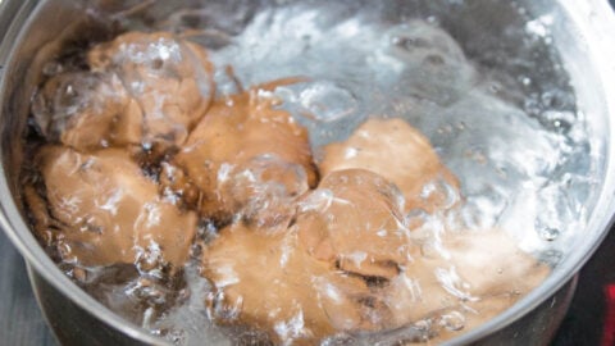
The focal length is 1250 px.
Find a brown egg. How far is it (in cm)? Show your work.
Pixel: (112, 210)
Opposite edges: (37, 162), (187, 256)
Size in the image = √((187 - 37)² + (256 - 162)²) = 177 px
Physical size ≈ 5.4 cm
Distance from the camera = focal length · physical size / size in the image = 1250 · 5.4 / 177 = 38.1 cm
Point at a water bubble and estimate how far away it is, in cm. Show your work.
Pixel: (327, 101)
Opposite edges: (299, 98), (356, 104)
Size in the image = √((356 - 299)² + (104 - 98)²) = 57 px
Physical size ≈ 2.0 cm
Distance from the camera = focal length · physical size / size in the image = 1250 · 2.0 / 57 = 43.9 cm
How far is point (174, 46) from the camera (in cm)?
41.5
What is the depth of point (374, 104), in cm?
43.8
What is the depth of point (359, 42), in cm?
45.2
